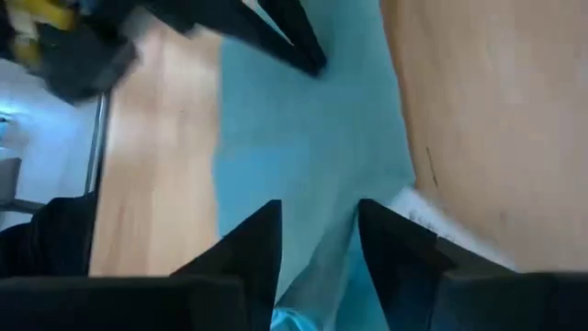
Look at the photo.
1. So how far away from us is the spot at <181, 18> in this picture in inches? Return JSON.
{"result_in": 5.2}
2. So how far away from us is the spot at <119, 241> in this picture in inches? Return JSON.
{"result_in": 11.0}
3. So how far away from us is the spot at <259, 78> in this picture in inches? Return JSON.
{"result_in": 8.0}
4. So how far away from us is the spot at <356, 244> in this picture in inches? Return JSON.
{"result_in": 5.6}
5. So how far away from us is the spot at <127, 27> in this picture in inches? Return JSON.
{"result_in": 5.4}
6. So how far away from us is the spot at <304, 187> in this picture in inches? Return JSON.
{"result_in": 6.6}
